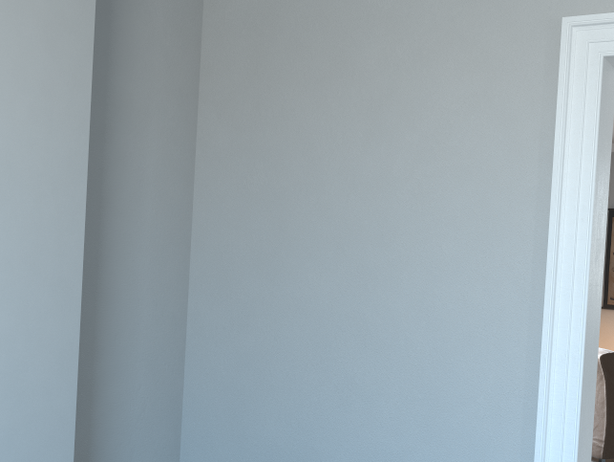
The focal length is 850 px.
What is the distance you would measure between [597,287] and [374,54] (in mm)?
1178

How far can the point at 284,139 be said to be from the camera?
344 centimetres

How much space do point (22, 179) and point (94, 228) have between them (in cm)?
66

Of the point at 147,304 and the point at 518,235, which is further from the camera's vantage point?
the point at 147,304

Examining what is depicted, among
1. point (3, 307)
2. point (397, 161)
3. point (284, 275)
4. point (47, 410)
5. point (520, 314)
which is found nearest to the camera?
point (3, 307)

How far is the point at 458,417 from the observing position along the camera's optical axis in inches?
119

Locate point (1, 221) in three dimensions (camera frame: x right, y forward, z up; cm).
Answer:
(-89, 243, 3)

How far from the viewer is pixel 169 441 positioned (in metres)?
3.57

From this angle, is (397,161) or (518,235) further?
(397,161)

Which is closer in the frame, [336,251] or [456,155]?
[456,155]

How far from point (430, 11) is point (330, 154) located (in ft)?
2.10

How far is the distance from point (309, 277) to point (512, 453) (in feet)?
3.30

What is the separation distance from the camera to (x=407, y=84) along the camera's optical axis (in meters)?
3.18

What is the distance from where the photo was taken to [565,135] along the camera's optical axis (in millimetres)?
2848

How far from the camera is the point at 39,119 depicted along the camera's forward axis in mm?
2545

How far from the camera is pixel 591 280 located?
2.84 m

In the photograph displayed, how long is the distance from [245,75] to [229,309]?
3.20ft

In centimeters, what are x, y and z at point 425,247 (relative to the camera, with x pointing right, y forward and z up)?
(43, 311, -6)

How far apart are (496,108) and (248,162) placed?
1.05m

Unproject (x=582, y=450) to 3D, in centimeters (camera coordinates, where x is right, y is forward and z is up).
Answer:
(93, 286, -74)

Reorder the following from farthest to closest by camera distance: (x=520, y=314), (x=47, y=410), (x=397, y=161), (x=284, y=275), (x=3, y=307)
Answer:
1. (x=284, y=275)
2. (x=397, y=161)
3. (x=520, y=314)
4. (x=47, y=410)
5. (x=3, y=307)

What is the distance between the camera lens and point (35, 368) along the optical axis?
2560 mm

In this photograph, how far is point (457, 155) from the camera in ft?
10.0
